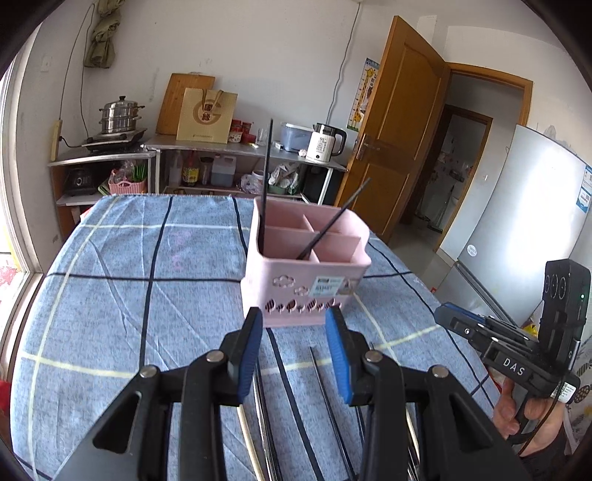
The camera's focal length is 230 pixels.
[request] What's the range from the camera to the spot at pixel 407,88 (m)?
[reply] 1.10 m
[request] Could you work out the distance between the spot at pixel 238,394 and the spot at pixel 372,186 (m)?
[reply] 1.68 m
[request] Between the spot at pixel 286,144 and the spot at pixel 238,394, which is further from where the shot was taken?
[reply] the spot at pixel 286,144
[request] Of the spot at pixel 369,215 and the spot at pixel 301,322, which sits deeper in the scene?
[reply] the spot at pixel 369,215
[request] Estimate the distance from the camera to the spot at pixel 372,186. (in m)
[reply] 1.54 m
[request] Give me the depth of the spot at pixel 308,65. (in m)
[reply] 1.22 m
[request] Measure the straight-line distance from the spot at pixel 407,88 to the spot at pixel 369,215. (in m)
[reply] 1.05 m
